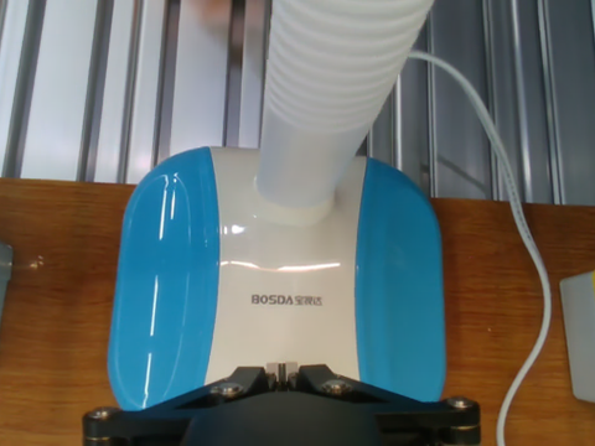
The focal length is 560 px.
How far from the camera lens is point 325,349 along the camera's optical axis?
0.274 m

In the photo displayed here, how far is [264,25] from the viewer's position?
352 millimetres

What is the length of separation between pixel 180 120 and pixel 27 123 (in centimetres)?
8.5

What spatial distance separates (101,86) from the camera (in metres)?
0.330

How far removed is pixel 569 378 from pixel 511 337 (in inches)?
1.55

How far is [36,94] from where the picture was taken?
324 millimetres

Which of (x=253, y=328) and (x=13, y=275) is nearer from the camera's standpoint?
(x=253, y=328)

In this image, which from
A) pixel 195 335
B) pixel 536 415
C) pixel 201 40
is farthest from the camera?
pixel 201 40

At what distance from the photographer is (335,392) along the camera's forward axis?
136mm

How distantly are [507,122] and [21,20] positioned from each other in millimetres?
302

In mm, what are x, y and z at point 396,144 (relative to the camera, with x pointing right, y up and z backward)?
(60, 48, -343)

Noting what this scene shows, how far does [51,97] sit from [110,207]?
7.7cm

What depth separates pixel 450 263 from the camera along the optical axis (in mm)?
325

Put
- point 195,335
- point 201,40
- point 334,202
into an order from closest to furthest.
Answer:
point 195,335, point 334,202, point 201,40

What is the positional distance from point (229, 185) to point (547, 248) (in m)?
0.192

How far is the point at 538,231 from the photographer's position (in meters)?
0.337

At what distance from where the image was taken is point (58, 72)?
12.93 inches

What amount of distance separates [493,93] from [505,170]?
5.5 centimetres

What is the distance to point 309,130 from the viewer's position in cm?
17.2

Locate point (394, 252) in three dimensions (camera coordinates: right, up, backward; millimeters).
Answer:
(51, -15, -292)

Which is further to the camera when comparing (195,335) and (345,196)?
(345,196)

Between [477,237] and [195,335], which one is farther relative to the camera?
[477,237]

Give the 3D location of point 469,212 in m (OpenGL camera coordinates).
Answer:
(0.102, 0.006, -0.333)
